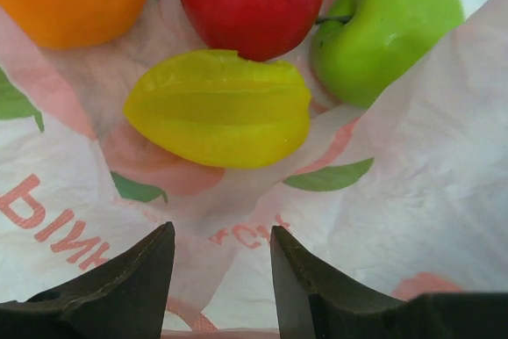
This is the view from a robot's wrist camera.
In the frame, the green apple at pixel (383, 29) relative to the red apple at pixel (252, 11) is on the right.
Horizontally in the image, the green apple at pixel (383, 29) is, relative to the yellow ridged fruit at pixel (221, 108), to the right.
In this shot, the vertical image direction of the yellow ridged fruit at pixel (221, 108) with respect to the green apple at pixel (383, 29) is down.
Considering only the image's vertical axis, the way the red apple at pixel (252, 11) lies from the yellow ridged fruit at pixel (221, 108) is up.
